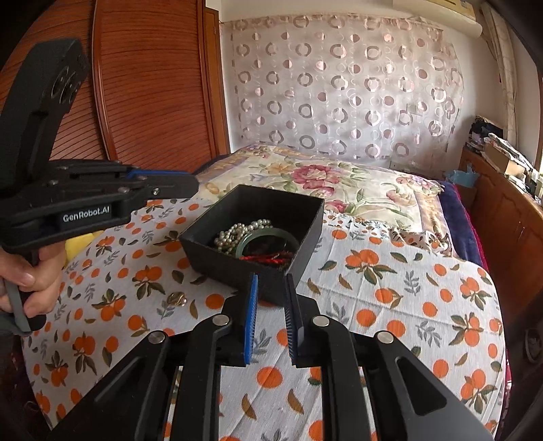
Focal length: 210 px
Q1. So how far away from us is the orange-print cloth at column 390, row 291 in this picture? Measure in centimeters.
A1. around 19.9 cm

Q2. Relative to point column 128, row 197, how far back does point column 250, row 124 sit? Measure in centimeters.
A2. around 196.3 cm

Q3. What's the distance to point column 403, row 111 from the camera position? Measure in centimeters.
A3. around 136.1 cm

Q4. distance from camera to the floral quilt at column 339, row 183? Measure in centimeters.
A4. around 99.7 cm

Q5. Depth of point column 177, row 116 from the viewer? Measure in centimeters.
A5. around 94.0 cm

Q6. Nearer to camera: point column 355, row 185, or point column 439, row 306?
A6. point column 439, row 306

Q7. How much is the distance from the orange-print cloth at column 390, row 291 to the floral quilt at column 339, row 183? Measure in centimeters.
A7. around 87.9 cm

